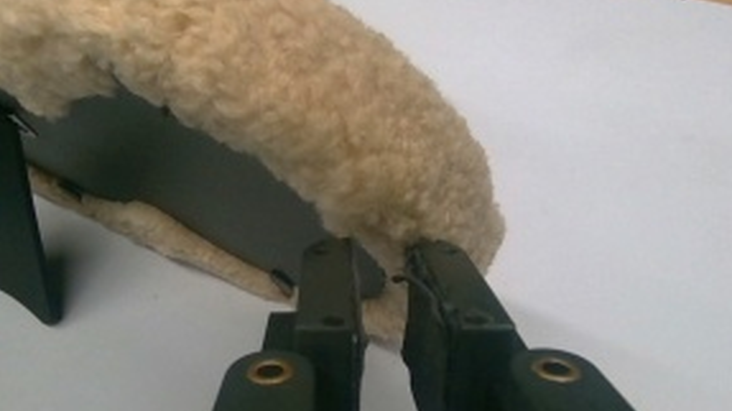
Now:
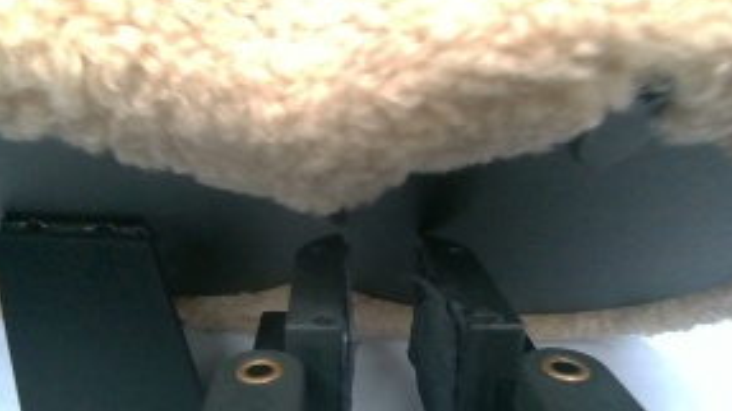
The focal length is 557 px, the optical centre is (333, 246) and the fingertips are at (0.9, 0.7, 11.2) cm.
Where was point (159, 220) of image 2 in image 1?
[22, 114]
